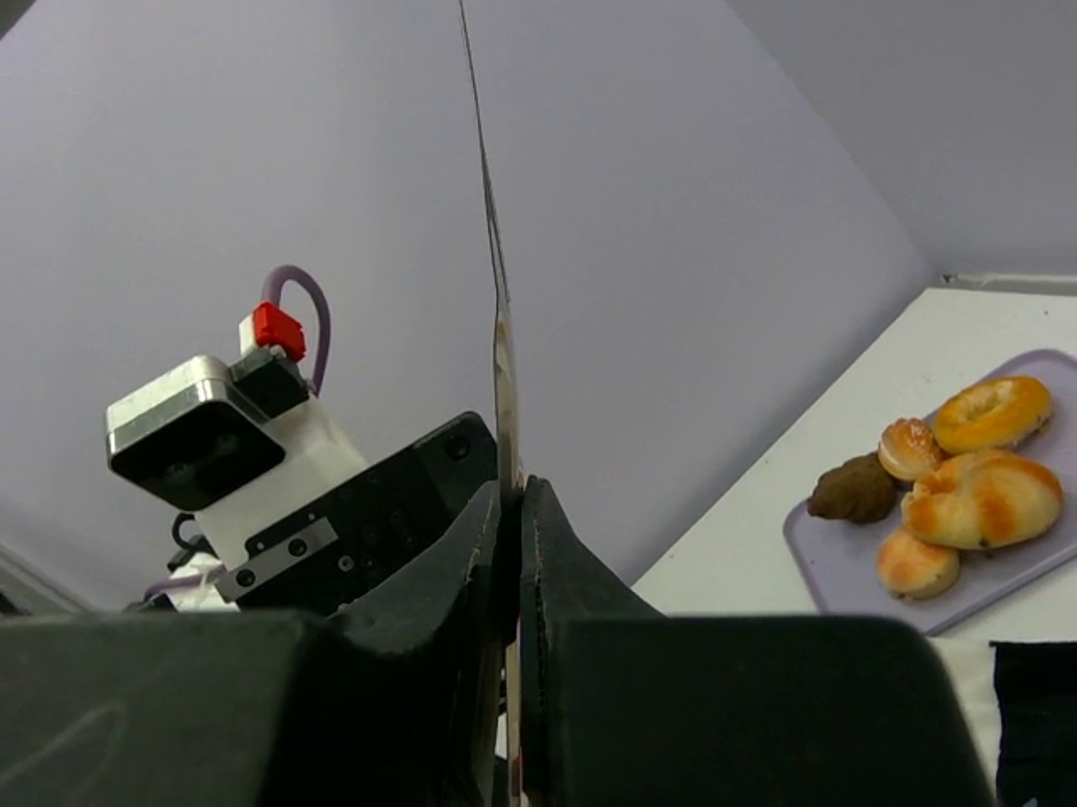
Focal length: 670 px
- The small round golden-orange bun @ x=911, y=453: how wide?
- 5.1 cm
- What distance separates the small round golden-orange bun @ x=911, y=453 from the camera?
- 59.9 cm
- Calculate the distance from the purple tray @ x=832, y=550 to the small round golden-orange bun @ x=911, y=453.
- 12.1 cm
